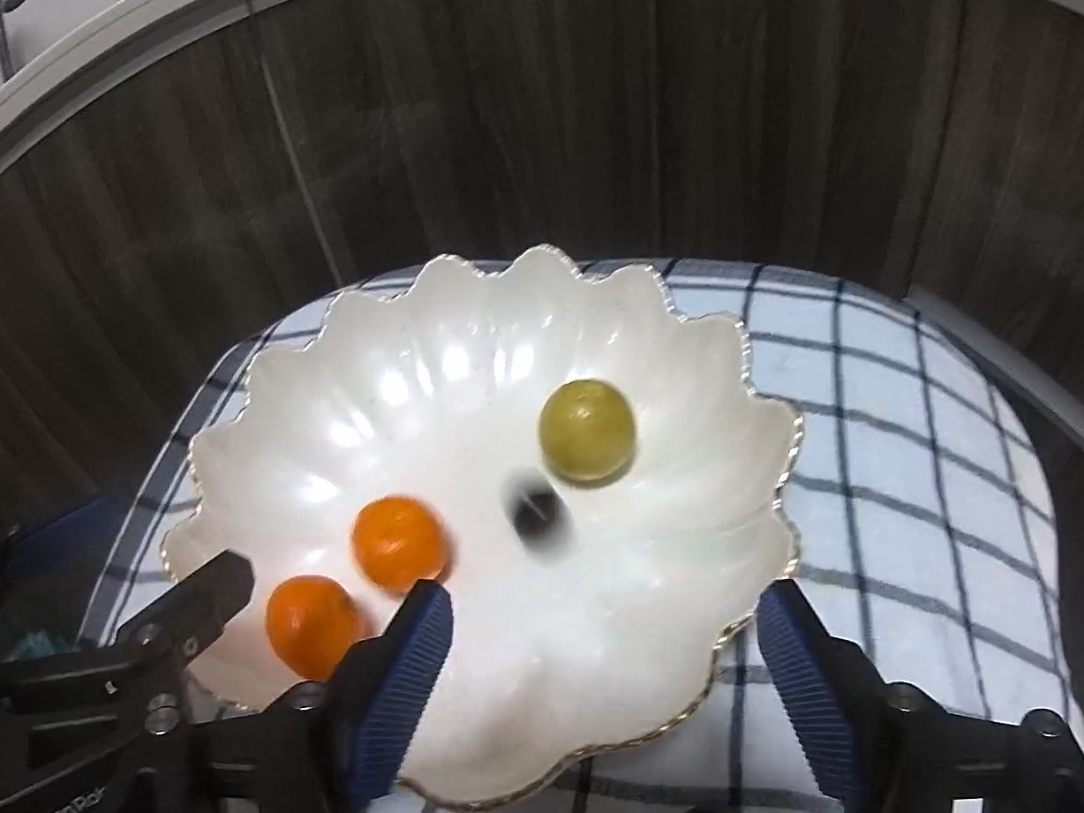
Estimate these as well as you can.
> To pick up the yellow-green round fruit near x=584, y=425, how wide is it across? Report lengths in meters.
About 0.045 meters across.
